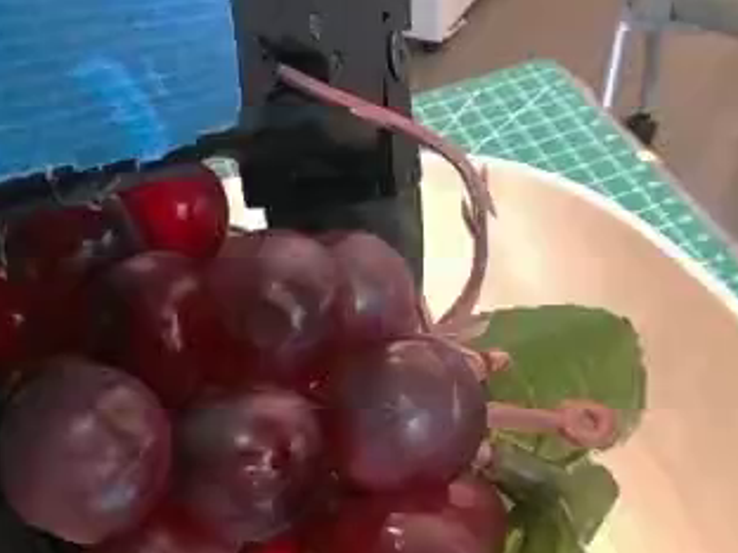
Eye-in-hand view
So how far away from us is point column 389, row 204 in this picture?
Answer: ~156 millimeters
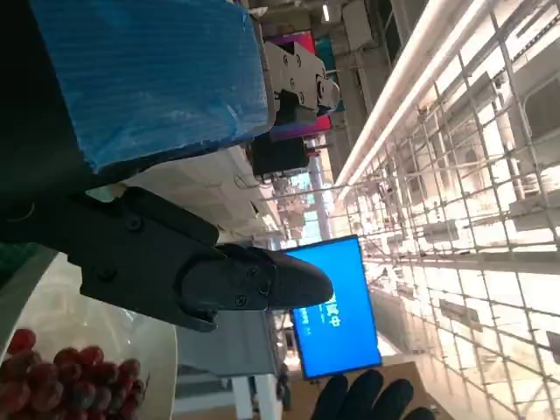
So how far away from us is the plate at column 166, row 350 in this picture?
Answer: ~382 millimeters
